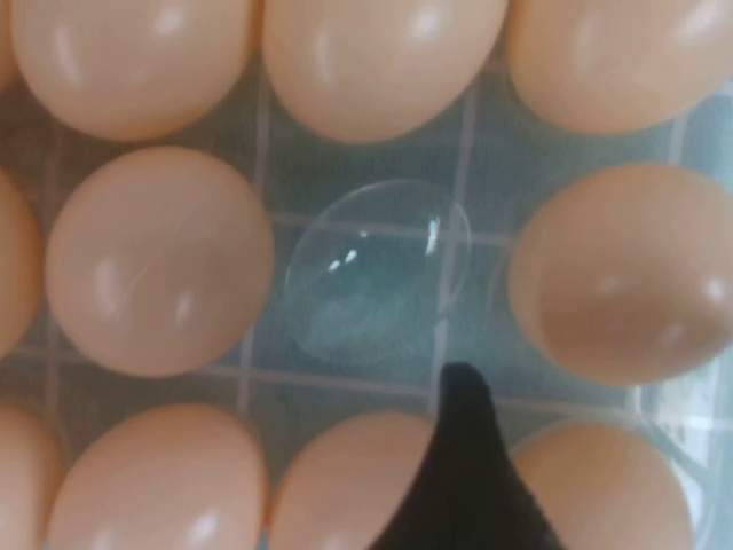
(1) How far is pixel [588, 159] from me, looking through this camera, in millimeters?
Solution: around 169mm
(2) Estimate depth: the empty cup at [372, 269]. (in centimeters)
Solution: around 17.6cm
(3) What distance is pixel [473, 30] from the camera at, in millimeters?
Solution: around 128mm
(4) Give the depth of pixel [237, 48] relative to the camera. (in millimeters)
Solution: around 133mm
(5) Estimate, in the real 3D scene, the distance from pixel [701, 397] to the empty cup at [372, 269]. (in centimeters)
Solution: around 8.9cm
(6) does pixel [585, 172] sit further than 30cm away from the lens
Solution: no
